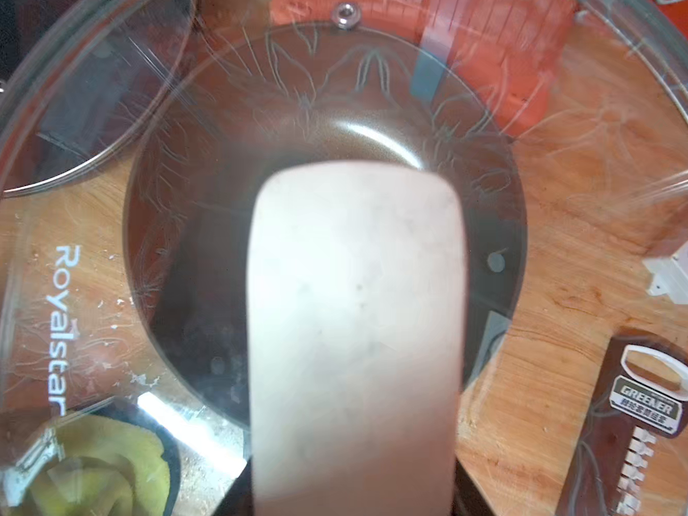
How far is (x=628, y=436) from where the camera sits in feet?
1.080

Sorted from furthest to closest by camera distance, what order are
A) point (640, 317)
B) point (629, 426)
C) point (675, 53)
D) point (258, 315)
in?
point (640, 317)
point (629, 426)
point (675, 53)
point (258, 315)

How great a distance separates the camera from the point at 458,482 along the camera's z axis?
77mm

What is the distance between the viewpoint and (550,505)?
33.3 cm

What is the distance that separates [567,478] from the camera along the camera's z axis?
0.334m

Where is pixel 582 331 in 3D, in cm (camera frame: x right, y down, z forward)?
(24.6, 7.0, 35.1)

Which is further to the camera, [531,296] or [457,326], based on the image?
[531,296]

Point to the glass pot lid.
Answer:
(82, 217)

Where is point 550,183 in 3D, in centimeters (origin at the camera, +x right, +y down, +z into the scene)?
(22.1, -7.4, 36.7)

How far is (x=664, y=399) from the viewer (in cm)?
33.2

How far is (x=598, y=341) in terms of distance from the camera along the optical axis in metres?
0.350

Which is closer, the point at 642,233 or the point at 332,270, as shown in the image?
the point at 332,270

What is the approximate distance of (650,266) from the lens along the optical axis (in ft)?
1.158

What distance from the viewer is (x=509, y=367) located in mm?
347

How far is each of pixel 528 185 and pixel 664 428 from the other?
10.20 inches

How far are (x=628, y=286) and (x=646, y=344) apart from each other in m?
0.056

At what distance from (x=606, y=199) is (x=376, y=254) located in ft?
1.334

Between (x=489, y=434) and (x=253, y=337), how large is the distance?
349mm
